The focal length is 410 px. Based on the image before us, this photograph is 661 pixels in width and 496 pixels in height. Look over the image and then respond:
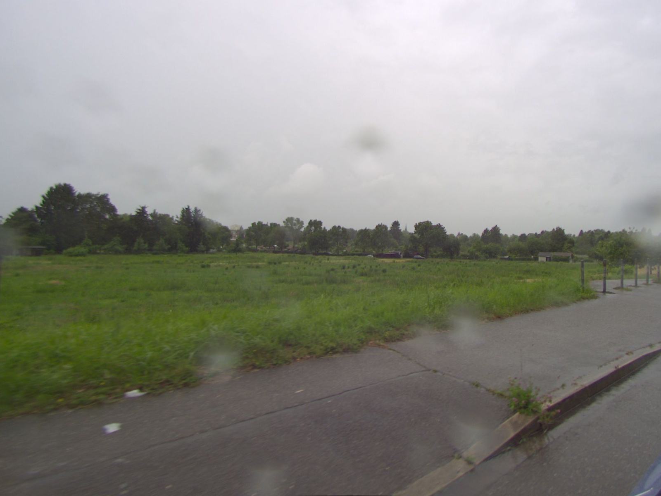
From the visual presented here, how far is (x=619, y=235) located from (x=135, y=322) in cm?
5854

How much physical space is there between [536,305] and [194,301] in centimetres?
2259

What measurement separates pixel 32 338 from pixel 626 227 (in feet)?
201

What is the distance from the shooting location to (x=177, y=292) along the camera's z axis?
32376 millimetres

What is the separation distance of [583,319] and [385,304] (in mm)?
3887

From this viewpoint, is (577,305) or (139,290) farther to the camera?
(139,290)

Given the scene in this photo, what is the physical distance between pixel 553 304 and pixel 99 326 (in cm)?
1581

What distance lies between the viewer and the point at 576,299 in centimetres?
959

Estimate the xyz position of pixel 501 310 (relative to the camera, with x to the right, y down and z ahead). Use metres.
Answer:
(3.15, 1.10, 7.39)

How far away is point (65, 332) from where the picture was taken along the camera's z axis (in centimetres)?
1652

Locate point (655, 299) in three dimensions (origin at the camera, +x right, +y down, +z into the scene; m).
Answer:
(8.66, 1.31, 10.50)

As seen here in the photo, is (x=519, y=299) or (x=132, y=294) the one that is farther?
(x=132, y=294)

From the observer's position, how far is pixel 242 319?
790 inches

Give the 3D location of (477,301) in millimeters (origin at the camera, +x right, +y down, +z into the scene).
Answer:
(2859, 988, 7807)

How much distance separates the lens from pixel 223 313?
2193cm

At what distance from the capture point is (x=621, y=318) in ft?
25.7

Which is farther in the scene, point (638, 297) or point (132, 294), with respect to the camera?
point (132, 294)

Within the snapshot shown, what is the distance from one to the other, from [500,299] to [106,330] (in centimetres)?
1482

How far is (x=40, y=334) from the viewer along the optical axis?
15.6m

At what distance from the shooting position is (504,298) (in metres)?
8.46

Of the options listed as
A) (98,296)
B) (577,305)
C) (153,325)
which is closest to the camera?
(577,305)

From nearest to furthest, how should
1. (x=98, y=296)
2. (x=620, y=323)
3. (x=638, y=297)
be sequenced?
(x=620, y=323)
(x=638, y=297)
(x=98, y=296)

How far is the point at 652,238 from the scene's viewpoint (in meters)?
50.2
